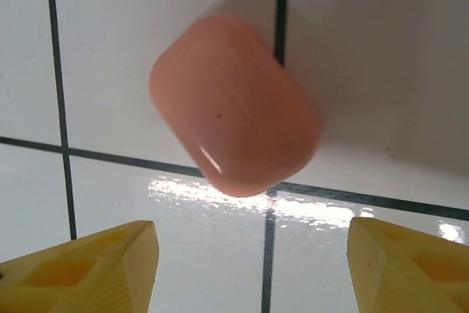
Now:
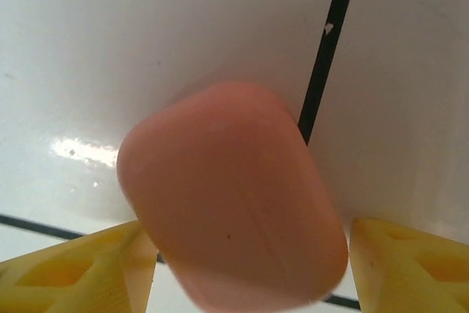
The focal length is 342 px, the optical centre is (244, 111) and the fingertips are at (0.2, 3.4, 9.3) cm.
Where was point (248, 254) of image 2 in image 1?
[235, 129]
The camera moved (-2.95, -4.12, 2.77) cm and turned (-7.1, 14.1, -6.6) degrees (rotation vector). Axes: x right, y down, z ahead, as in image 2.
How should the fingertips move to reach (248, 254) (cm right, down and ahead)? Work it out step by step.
Same point in image 1: (235, 129)
Lens distortion: small
Without the rotation = (235, 129) rotated by (7.1, -14.1, 6.6) degrees = (149, 80)
Shift in y = 80 - 254 = -174 px
Pixels from centre = 80 - 111 = -31 px
Depth = (focal length * move down - pixels from centre * move ahead) / shift = (342 * (-4.12) - (-31) * 2.77) / (-174) = (-1409.04 - (-85.87)) / (-174) = -1323.17 / (-174) = 7.6 cm
Right of the camera = (x - centre x) * depth / focal length = (248 - 244) * 7.6 / 342 = 0.1 cm
Down from the camera = (y - centre y) * depth / focal length = (254 - 111) * 7.6 / 342 = 3.2 cm
Offset = (right, down, depth) - fingertips = (0.1, 3.2, 7.6) - (0.2, 3.4, 9.3) = (-0.1, -0.2, -1.7) cm
Is that point where the fingertips would close? yes
